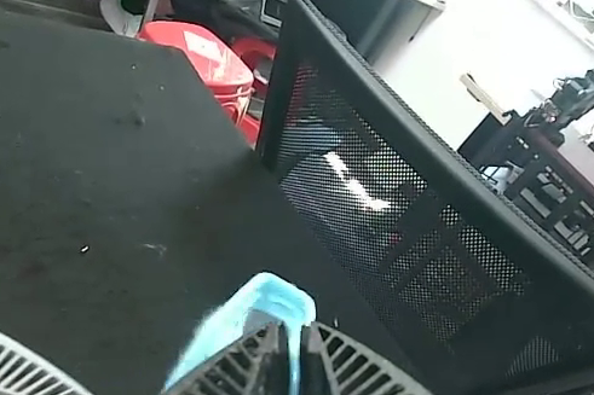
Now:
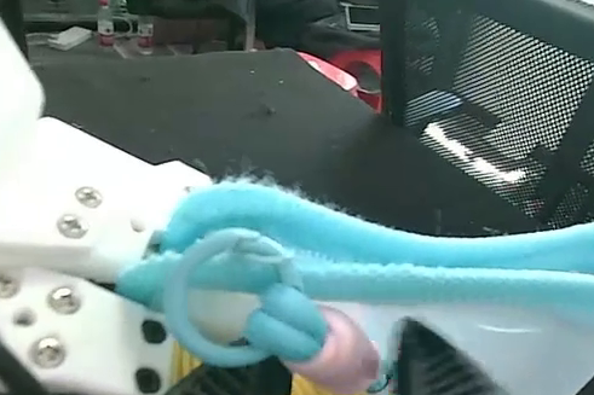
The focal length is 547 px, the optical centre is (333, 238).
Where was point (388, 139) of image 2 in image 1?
[253, 182]
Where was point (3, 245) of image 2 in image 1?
out of view
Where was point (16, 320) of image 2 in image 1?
out of view
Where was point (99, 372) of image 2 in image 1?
out of view
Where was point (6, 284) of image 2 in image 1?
out of view
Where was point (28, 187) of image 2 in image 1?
out of view
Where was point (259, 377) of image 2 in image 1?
on the gripper
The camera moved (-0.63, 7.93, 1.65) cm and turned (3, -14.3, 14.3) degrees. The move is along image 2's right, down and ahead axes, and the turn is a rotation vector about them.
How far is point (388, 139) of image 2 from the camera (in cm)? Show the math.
In image 1: (253, 182)
Lens distortion: small
Corrected for the turn = (253, 182) rotated by (-3, 14.3, -14.3) degrees = (381, 215)
Disparity in y = 215 - 139 = 76 px
Pixels from centre = 215 - 238 = -23 px
Depth = (focal length * move down - pixels from centre * move ahead) / disparity = (547 * 7.93 - (-23) * 1.65) / 76 = (4337.71 - (-37.95)) / 76 = 4375.66 / 76 = 57.6 cm
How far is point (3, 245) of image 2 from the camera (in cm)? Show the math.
In image 1: out of view, so can't triangulate
Depth ≈ 9.7 cm
